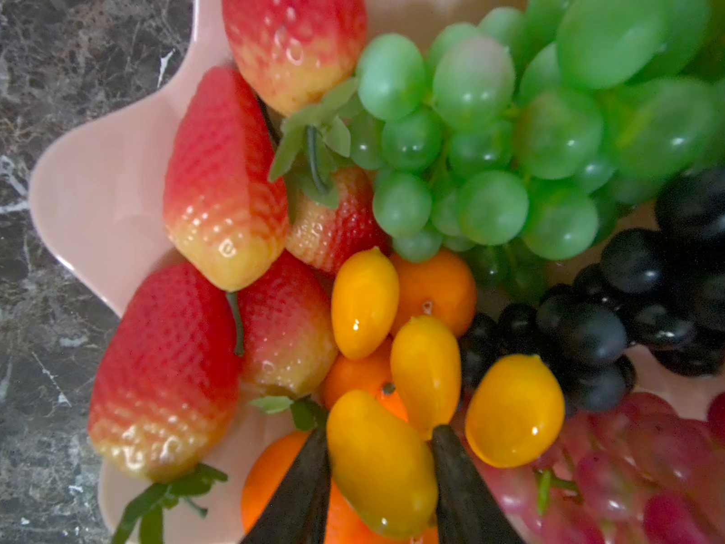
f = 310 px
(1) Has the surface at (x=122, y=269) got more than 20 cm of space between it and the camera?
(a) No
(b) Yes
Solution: a
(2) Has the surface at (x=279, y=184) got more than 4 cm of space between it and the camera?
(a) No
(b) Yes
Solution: b
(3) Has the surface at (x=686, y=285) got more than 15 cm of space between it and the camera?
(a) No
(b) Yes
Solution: a
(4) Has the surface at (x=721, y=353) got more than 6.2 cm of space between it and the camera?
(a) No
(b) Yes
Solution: b
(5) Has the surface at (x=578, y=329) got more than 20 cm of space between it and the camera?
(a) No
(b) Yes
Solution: a
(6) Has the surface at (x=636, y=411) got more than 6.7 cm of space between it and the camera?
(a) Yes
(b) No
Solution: a
